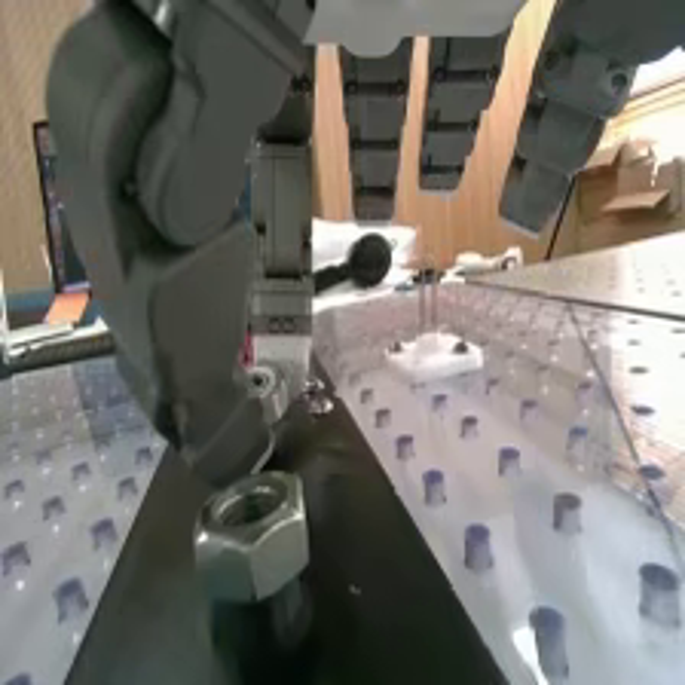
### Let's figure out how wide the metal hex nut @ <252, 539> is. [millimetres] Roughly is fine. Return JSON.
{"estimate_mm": 18}

